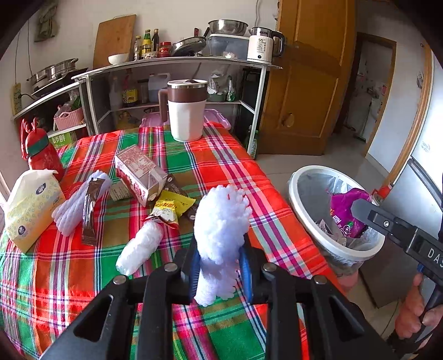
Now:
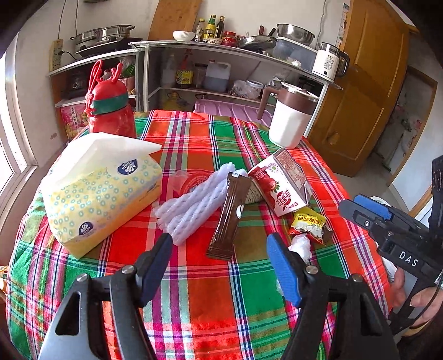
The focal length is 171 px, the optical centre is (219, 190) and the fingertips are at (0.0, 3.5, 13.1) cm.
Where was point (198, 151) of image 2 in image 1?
[101, 165]
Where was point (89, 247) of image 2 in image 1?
[29, 245]
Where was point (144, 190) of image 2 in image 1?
[51, 202]
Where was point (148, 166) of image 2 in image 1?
[52, 186]
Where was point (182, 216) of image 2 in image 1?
[63, 215]
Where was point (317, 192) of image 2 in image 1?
[204, 176]
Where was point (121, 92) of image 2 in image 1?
[41, 136]
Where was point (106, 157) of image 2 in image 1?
[29, 186]
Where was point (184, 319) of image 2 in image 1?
[65, 288]
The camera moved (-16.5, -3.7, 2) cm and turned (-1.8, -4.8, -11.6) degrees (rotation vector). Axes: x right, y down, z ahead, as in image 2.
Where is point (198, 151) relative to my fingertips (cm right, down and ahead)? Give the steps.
In image 1: (101, 165)
Lens distortion: too large to triangulate
Depth by eye ≈ 28.4 cm
Right of the camera ≈ -3.6 cm
Down from the camera ≈ -6.7 cm
Offset = (right, down, depth) - fingertips = (-3.6, -6.7, 28.4) - (0.0, 3.5, 13.1) = (-3.6, -10.2, 15.3) cm
Between the fingers? no
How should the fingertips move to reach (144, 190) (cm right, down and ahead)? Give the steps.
In image 1: (51, 202)
Lens distortion: too large to triangulate
Depth by eye ≈ 16.5 cm
Right of the camera ≈ -7.7 cm
Down from the camera ≈ 0.0 cm
Offset = (right, down, depth) - fingertips = (-7.7, 0.0, 16.5) - (0.0, 3.5, 13.1) = (-7.7, -3.5, 3.4) cm
Between the fingers? no
